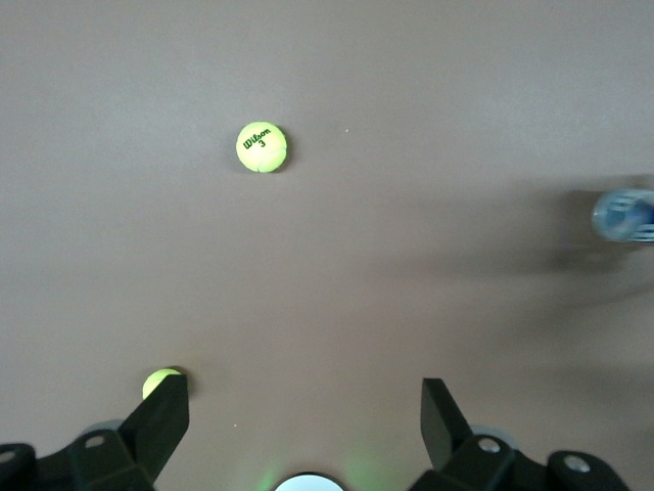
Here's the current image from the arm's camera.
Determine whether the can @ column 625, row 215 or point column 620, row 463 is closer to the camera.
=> The can @ column 625, row 215
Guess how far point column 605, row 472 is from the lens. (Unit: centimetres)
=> 9.9 centimetres
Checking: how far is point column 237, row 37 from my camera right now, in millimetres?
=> 550 millimetres
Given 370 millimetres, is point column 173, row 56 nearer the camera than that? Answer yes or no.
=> No
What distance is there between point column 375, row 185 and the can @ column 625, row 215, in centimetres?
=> 34.6 centimetres
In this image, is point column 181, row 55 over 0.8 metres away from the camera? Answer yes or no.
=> No
